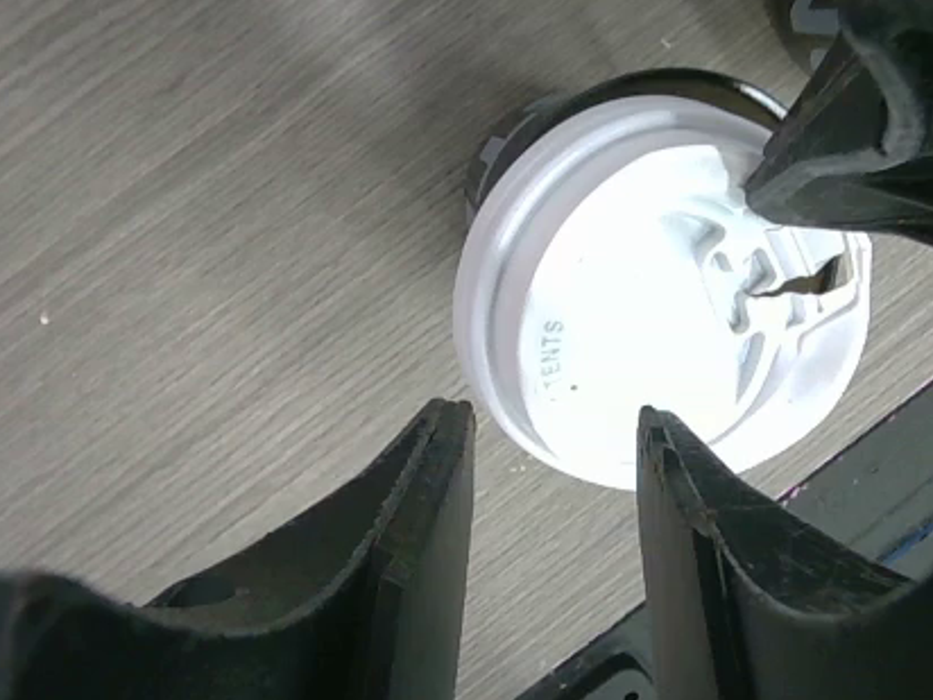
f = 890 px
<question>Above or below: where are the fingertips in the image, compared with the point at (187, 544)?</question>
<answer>above</answer>
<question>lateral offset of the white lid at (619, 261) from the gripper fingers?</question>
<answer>right: 1.3 cm</answer>
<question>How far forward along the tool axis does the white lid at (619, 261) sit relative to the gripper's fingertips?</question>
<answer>3.7 cm</answer>
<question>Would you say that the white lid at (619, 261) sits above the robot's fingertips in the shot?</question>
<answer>yes</answer>
